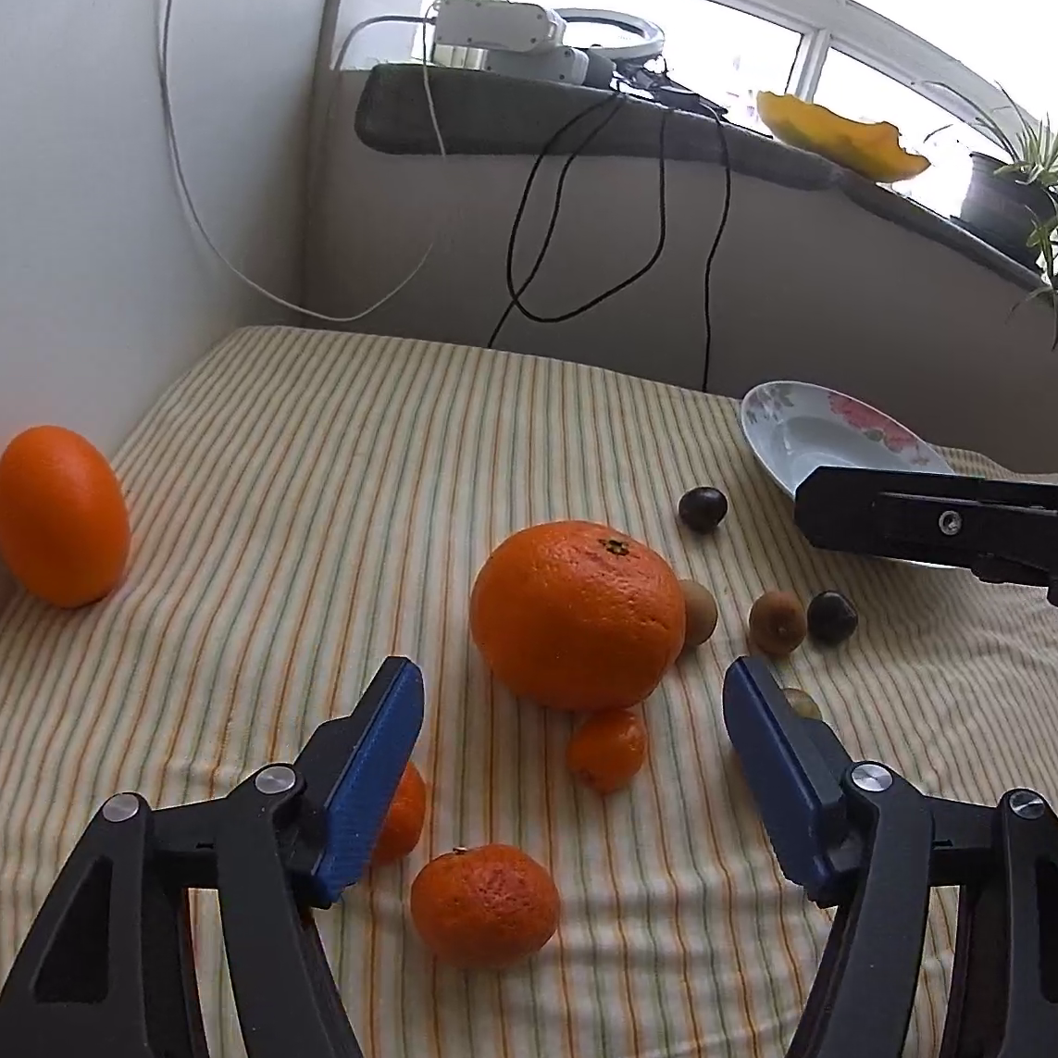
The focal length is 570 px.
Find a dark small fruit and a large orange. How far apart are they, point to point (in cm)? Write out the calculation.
Dark small fruit: at (705, 506), depth ≈ 27.8 cm
Large orange: at (577, 606), depth ≈ 16.8 cm
Gap across the image ≈ 7.2 cm
Depth gap = 27.8 − 16.8 = 11.0 cm
Distance = √(gap across the image² + depth gap²) = √(7.2² + 11.0²) = 13.1 cm
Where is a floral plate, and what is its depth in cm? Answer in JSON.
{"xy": [798, 427], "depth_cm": 36.1}
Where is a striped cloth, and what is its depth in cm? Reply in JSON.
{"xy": [325, 490], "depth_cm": 25.1}
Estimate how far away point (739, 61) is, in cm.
90.1
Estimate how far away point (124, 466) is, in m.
0.231
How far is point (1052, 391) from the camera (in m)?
0.558
